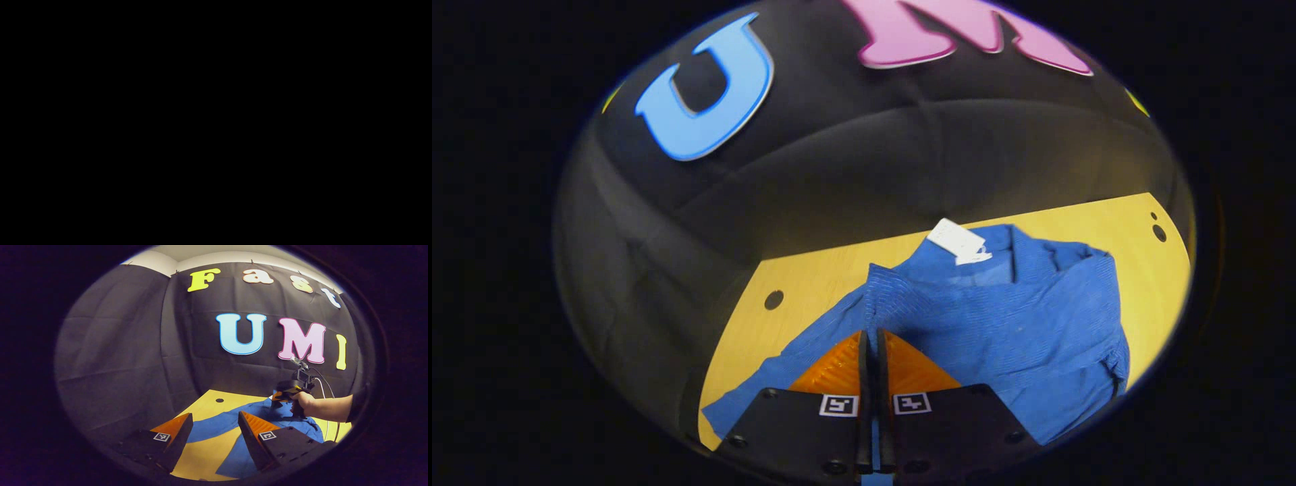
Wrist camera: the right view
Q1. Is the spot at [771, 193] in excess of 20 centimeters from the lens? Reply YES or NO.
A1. YES.

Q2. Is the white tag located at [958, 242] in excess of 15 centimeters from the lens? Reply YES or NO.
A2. YES.

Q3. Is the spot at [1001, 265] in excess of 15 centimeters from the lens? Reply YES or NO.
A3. YES.

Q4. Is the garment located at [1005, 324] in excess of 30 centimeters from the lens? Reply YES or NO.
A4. NO.

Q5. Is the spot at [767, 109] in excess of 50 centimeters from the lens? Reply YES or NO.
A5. NO.

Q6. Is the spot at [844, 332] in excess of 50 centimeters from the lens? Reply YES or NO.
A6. NO.

